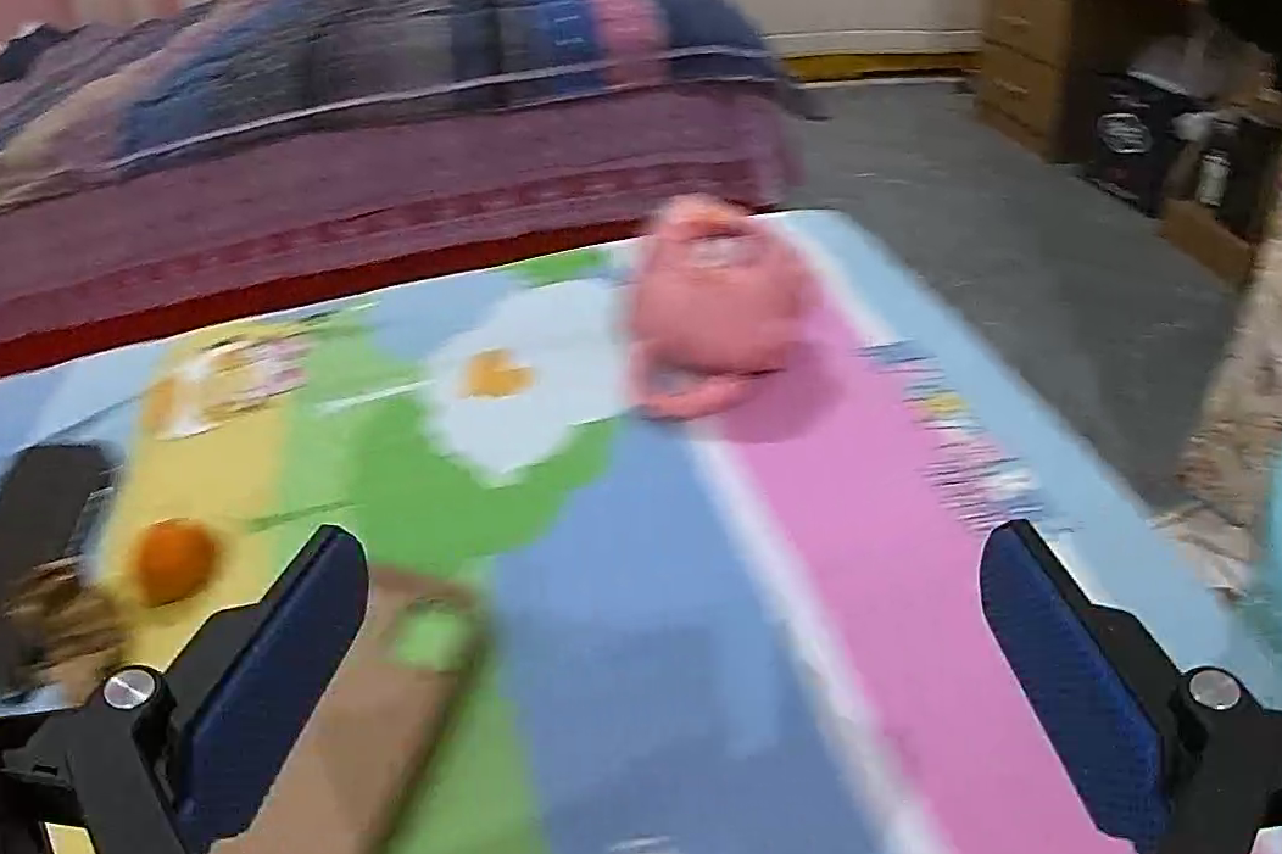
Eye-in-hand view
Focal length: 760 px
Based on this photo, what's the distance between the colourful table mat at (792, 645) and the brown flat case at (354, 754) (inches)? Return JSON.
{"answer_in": 6.0}

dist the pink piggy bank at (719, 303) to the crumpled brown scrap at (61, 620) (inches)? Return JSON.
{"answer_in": 12.3}

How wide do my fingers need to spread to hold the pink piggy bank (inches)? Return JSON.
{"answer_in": 3.4}

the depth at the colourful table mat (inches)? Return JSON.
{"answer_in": 9.4}

